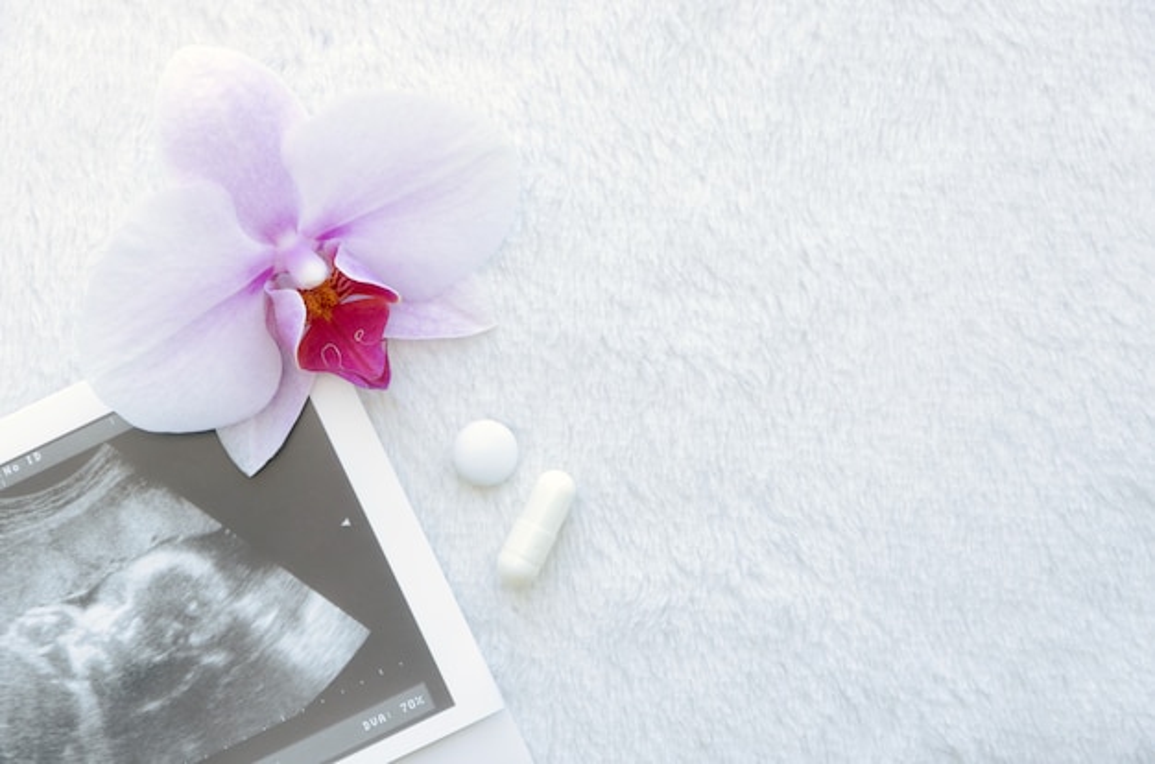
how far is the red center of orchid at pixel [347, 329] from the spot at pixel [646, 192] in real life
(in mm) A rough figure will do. ~61 millimeters
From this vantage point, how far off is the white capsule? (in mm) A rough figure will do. ~324 millimeters
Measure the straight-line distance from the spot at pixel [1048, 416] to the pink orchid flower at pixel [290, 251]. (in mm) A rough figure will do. ~141 millimeters
